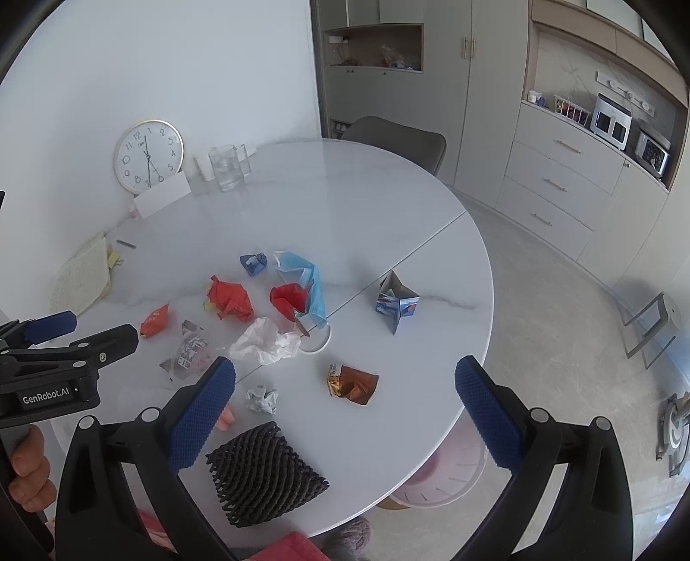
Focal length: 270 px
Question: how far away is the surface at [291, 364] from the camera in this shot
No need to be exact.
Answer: 36 cm

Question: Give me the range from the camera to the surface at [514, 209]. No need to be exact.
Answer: 167 cm

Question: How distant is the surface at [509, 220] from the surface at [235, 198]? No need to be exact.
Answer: 196 cm

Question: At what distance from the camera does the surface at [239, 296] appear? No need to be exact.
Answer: 39 cm

